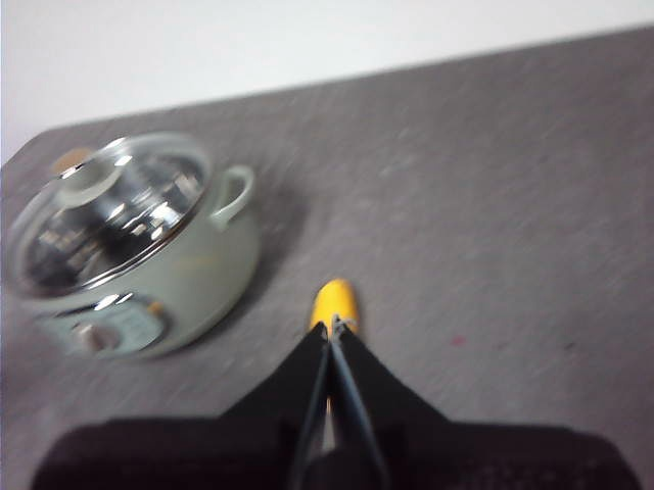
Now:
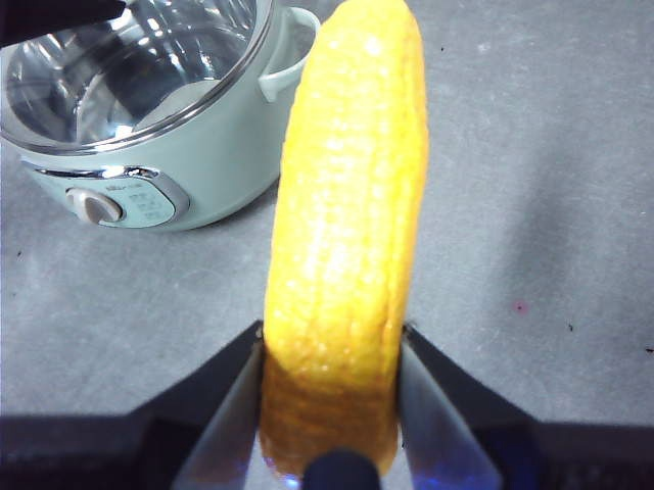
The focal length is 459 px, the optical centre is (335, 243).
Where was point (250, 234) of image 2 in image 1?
[227, 344]
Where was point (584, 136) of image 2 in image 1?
[472, 209]
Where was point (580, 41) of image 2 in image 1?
[454, 151]
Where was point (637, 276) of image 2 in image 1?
[540, 293]
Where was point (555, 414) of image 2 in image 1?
[507, 418]
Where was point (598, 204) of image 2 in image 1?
[496, 251]
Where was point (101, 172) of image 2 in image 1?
[99, 303]
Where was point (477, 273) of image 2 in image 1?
[417, 324]
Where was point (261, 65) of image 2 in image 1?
[213, 206]
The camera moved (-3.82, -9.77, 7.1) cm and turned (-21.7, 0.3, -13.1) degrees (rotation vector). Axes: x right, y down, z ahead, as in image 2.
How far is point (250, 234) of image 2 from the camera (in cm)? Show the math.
Same point in image 1: (227, 344)
Lens distortion: small
Without the rotation = (227, 344) rotated by (21.7, -0.3, 13.1) degrees = (224, 142)
Parallax in y = 142 - 234 = -92 px
Pixels from centre = 142 - 243 = -101 px
Depth = (focal length · move down - pixels from centre · move ahead) / parallax = (459 · (-9.77) - (-101) · 7.1) / (-92) = (-4484.43 - (-717.1)) / (-92) = -3767.33 / (-92) = 40.9 cm
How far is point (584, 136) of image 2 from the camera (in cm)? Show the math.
Same point in image 1: (472, 209)
Lens distortion: small
Without the rotation = (472, 209) rotated by (21.7, -0.3, 13.1) degrees = (508, 59)
Parallax in y = 59 - 136 = -77 px
Pixels from centre = 59 - 243 = -184 px
Depth = (focal length · move down - pixels from centre · move ahead) / parallax = (459 · (-9.77) - (-184) · 7.1) / (-77) = (-4484.43 - (-1306.4)) / (-77) = -3178.03 / (-77) = 41.3 cm
